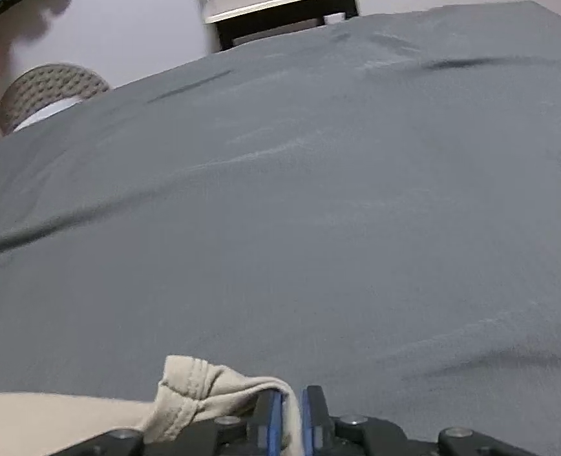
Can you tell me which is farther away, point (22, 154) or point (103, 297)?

I'd go with point (22, 154).

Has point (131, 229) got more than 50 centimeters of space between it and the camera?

No

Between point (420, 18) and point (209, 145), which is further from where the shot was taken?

It would be point (420, 18).

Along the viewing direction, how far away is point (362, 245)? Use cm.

About 25.4 centimeters from the camera.

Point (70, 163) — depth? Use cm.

Approximately 42.5 centimeters.

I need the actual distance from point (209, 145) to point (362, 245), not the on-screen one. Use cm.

I'd say 17.5 centimeters.

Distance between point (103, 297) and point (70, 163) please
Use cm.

Somewhere around 21.2 centimeters.

